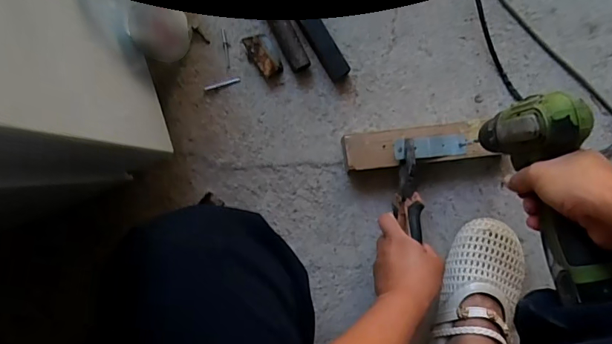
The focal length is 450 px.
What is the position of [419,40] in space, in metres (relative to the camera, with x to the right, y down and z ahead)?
(0.157, -0.183, 0.618)

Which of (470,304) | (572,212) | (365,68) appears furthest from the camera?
(365,68)

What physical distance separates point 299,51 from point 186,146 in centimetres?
19.6

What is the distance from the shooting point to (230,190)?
23.72 inches

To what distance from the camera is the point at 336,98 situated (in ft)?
1.992

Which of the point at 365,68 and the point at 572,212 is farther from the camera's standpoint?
the point at 365,68

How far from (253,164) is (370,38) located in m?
0.235

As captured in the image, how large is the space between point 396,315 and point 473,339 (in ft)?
0.551

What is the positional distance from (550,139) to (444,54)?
0.920ft

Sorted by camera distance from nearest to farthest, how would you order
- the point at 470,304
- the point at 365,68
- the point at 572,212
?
the point at 572,212, the point at 470,304, the point at 365,68

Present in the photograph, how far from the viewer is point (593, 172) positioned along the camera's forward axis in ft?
1.141

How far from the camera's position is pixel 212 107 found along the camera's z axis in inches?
23.59

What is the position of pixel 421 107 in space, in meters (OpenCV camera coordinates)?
(0.160, -0.090, 0.619)

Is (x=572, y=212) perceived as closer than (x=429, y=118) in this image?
Yes

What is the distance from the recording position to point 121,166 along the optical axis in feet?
1.831

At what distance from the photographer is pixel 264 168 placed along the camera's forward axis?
604 millimetres

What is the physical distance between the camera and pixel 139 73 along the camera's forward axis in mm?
504

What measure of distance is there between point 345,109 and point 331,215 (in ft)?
0.482

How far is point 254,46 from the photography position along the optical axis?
58.5 centimetres

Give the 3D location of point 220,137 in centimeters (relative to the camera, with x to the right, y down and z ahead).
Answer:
(-11.6, -4.7, 60.1)

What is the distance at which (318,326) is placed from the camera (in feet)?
2.005

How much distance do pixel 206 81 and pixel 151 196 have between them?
172 millimetres

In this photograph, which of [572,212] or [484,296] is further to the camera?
[484,296]
